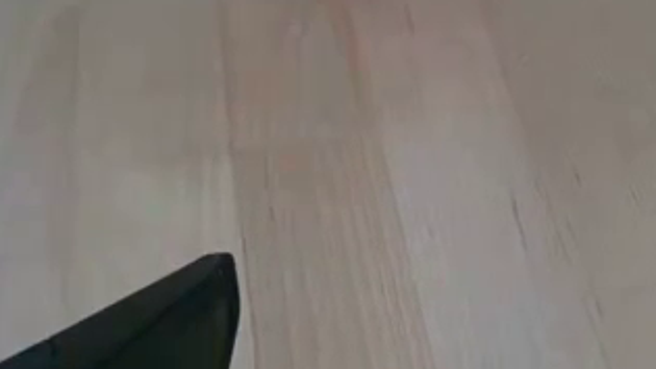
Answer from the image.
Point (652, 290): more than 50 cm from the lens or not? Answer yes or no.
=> No.
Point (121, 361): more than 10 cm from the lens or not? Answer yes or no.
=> No.
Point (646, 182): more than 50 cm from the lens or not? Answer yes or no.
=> No.
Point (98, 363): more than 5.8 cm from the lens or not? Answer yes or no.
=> Yes.
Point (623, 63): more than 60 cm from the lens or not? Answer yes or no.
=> No.
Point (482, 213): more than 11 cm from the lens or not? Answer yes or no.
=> Yes.
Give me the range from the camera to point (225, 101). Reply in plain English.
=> Point (225, 101) sits about 22.8 cm away.
